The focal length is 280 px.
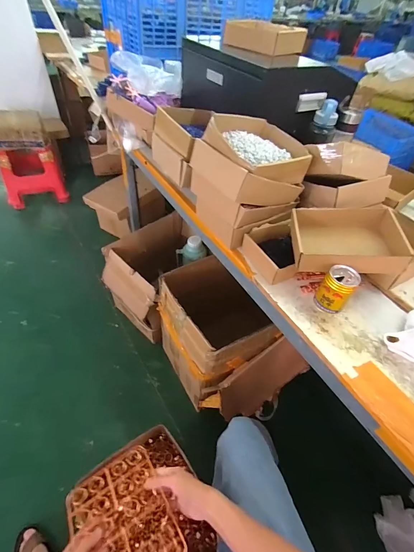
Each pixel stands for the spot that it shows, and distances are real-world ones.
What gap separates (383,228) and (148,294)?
76.6cm

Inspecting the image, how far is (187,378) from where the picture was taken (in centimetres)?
101.5

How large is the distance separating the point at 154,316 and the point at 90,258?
2.051ft

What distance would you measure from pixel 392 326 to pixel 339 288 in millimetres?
145

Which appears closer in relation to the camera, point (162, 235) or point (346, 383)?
point (346, 383)

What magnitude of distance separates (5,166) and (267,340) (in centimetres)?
172.5

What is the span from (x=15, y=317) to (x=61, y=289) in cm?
22.0

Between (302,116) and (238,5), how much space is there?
69.0cm

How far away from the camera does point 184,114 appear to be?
857 millimetres

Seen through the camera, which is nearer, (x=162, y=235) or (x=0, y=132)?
(x=162, y=235)

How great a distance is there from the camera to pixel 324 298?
578mm

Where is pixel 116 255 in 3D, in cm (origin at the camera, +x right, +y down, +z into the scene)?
(-36.5, -8.3, 112.9)

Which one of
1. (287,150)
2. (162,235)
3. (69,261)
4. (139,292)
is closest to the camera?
(287,150)

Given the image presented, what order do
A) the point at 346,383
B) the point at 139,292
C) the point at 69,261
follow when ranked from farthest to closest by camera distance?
the point at 69,261 → the point at 139,292 → the point at 346,383

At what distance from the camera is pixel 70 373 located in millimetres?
1161

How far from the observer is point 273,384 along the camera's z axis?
1.010 meters

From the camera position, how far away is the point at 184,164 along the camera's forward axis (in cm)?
72.3

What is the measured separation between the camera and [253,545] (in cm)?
41.1

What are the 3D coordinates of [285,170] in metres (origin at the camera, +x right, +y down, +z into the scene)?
(0.167, -0.226, 0.599)

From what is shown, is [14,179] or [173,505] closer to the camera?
[173,505]

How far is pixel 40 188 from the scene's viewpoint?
5.588ft

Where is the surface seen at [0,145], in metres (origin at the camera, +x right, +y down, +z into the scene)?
(-1.113, -0.702, 1.513)

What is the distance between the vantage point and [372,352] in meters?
0.541
